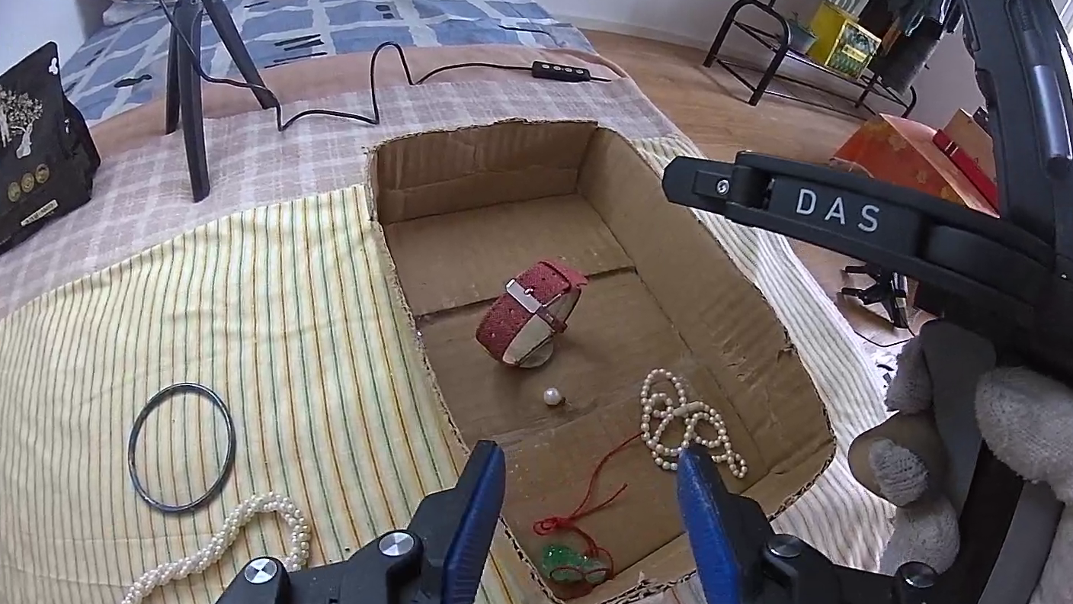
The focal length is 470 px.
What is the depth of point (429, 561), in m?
0.072
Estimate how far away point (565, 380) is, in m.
0.250
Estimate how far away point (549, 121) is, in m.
0.285
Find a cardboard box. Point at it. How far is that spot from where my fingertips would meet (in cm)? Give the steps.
Where the fingertips would meet: pixel (587, 458), depth ≈ 13.1 cm
Cardboard box: pixel (473, 204), depth ≈ 29.9 cm
Ahead = object depth − fingertip depth = 29.9 − 13.1 = 16.8 cm
Right of the fingertips ≈ -7.6 cm
Down from the fingertips ≈ -12.3 cm
Straight-line distance = √(ahead² + right² + down²) = √(16.8² + (-7.6)² + (-12.3)²) = 22.2 cm
